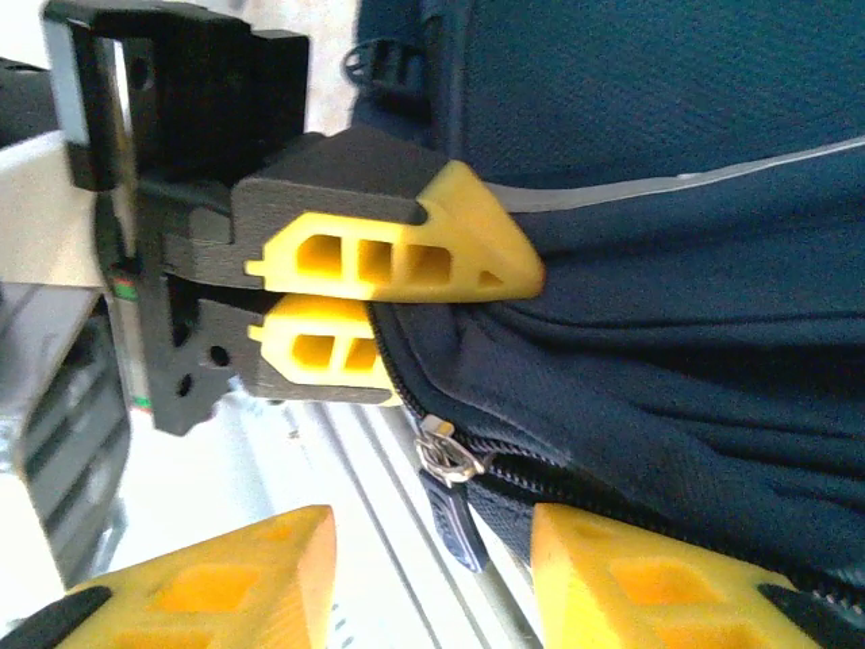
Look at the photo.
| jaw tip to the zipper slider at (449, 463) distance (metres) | 0.012 |
